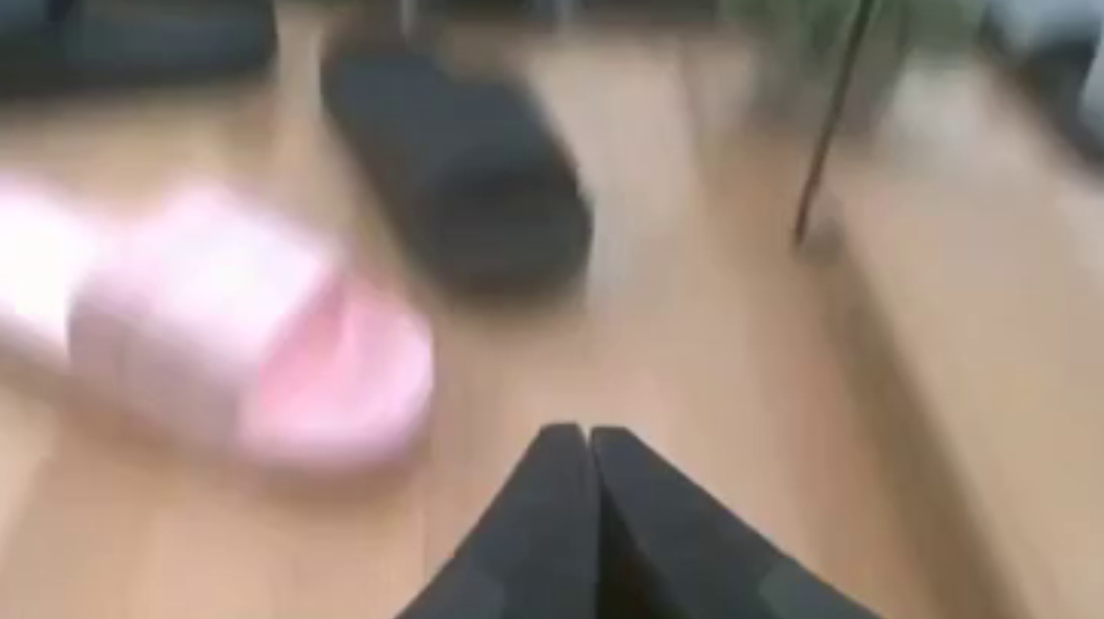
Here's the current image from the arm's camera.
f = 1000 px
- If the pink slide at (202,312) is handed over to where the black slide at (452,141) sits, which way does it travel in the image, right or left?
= right
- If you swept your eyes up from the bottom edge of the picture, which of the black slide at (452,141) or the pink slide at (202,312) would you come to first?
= the pink slide
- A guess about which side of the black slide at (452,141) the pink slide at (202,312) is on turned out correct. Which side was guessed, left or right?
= left
